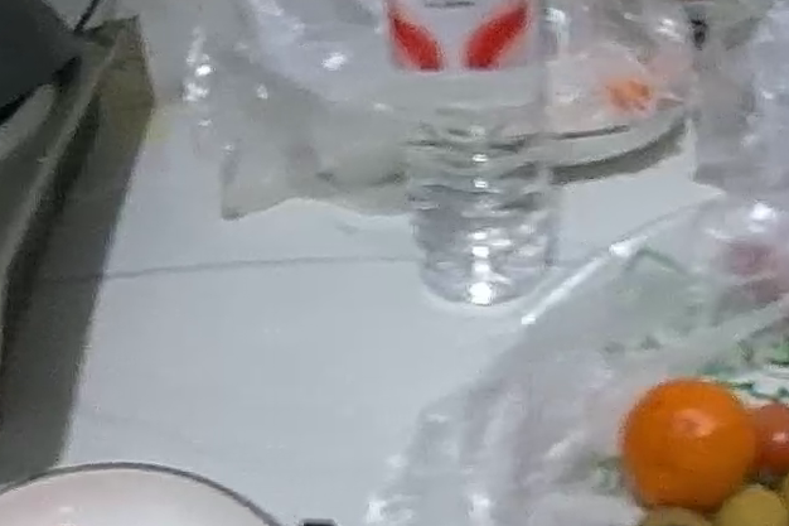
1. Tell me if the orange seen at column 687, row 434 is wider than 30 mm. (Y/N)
Y
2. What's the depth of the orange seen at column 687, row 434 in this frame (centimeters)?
approximately 23.1 cm
